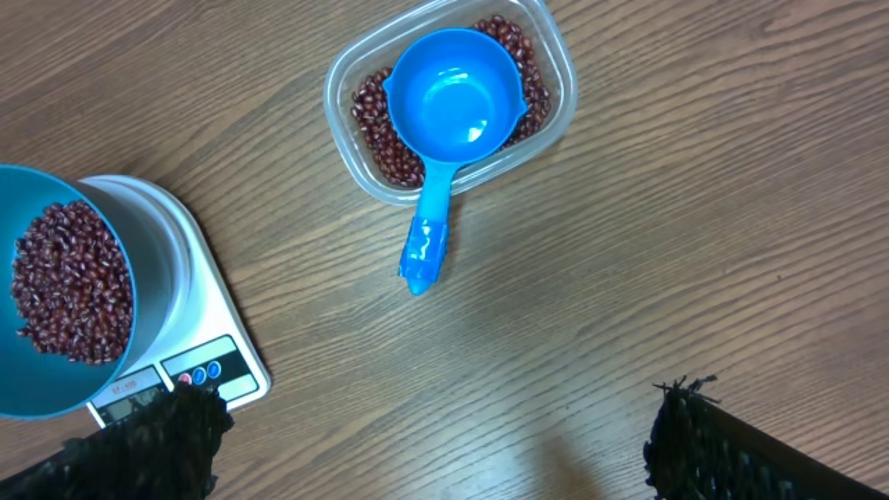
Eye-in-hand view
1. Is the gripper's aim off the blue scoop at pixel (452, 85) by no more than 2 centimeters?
no
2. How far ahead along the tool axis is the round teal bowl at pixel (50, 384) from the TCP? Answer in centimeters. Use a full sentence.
The along-axis distance from the fingertips to the round teal bowl at pixel (50, 384) works out to 18.1 centimeters.
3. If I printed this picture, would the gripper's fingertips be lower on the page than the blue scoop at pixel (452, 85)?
Yes.
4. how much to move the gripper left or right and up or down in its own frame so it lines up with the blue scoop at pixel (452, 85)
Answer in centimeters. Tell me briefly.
You'd move 0.6 centimeters to the right and 4.3 centimeters up.
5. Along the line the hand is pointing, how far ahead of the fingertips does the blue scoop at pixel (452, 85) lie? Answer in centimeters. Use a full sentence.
The fingertips would draw level with the blue scoop at pixel (452, 85) after a forward move of 27.4 centimeters.
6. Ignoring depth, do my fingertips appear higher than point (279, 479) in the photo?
Yes.
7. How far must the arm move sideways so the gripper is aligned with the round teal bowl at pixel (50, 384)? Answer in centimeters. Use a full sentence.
To line the gripper up with the round teal bowl at pixel (50, 384), it needs to move 28.6 centimeters to the left.
